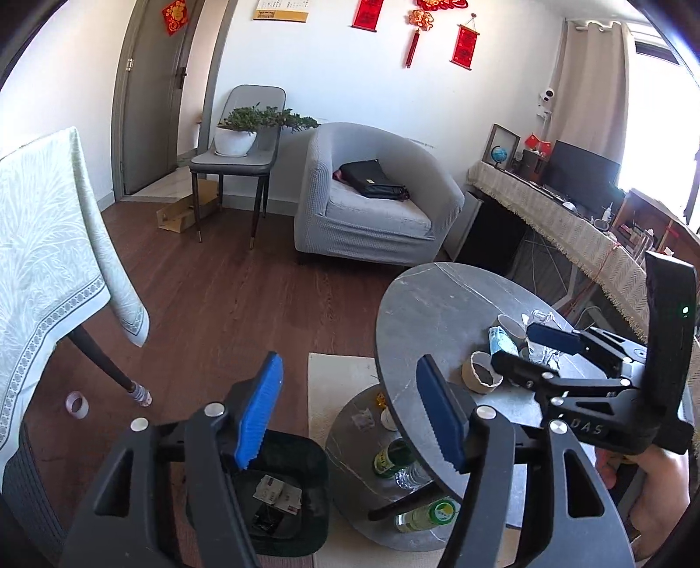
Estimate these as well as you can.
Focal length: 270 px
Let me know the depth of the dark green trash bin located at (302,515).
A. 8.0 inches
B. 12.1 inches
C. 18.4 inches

C

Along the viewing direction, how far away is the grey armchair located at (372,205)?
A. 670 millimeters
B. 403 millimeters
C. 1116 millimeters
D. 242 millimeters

C

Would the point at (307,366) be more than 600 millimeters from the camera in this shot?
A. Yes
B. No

A

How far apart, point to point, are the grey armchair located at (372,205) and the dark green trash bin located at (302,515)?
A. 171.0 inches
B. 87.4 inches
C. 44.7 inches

C

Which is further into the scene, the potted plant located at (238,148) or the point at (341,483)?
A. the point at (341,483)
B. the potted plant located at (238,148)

B

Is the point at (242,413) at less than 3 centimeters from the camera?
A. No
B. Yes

A

